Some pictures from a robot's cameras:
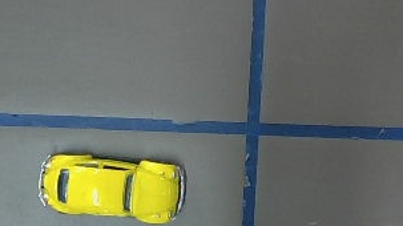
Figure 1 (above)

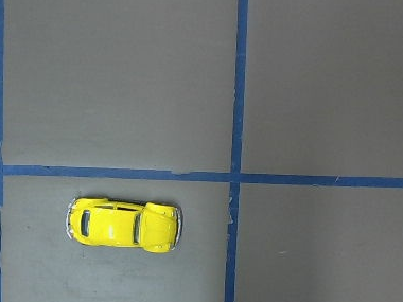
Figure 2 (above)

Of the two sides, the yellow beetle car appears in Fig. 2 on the left.
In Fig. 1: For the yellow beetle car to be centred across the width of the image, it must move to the right.
